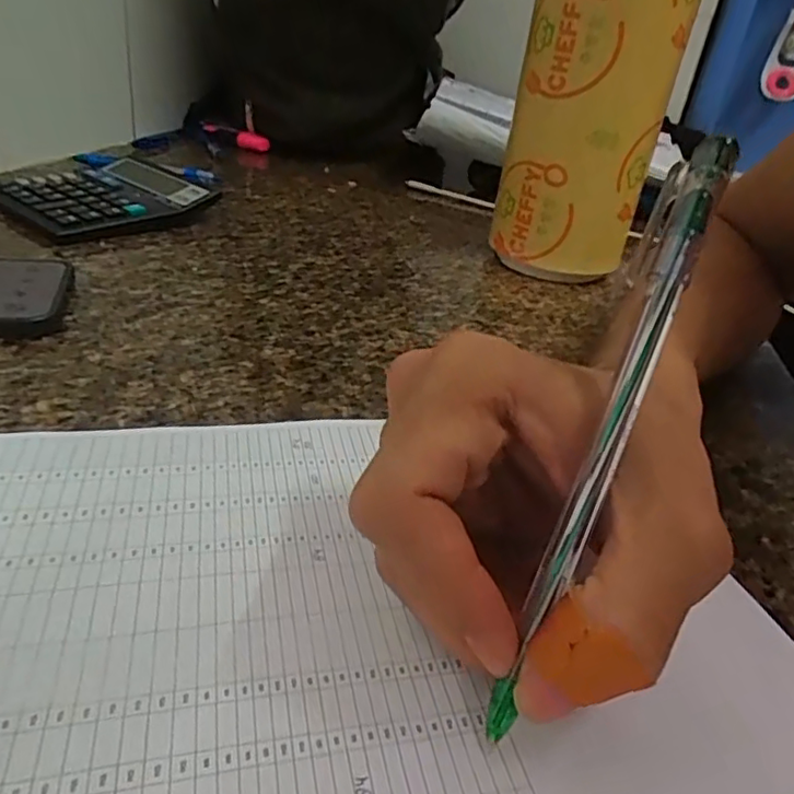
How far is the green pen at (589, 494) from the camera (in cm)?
15.2
